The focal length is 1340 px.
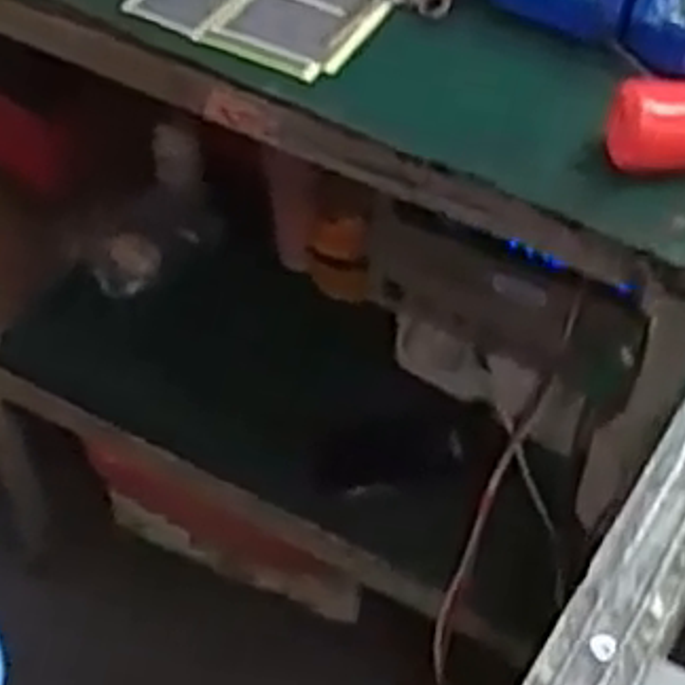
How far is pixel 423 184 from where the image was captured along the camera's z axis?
0.759 metres

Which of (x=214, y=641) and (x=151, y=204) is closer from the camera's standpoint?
(x=151, y=204)

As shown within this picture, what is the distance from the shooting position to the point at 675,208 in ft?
2.394

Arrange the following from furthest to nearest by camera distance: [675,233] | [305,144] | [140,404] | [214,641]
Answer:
[214,641], [140,404], [305,144], [675,233]

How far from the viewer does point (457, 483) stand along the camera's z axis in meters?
1.085

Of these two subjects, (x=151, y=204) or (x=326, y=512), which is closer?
(x=326, y=512)

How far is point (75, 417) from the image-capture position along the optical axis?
1.218m

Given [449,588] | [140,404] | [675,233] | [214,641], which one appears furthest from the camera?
[214,641]

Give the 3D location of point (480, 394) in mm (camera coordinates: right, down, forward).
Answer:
(122, 45, 1177)

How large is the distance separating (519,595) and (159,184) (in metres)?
0.549

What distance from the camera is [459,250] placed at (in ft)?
3.596

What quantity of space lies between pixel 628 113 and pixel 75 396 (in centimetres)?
65.3

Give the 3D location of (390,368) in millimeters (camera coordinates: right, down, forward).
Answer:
(43, 23, 1210)

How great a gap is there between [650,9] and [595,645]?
0.386 meters

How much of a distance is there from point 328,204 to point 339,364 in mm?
155

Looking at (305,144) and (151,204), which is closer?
(305,144)

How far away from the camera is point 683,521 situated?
0.617 metres

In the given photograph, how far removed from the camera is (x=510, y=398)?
1.163m

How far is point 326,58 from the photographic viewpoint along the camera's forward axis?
2.642ft

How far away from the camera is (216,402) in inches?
48.91

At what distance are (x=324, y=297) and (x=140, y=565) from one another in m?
0.563

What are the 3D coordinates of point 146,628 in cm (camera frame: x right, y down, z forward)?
(-23.5, 34.5, 165.8)

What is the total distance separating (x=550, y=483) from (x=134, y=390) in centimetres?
40.5
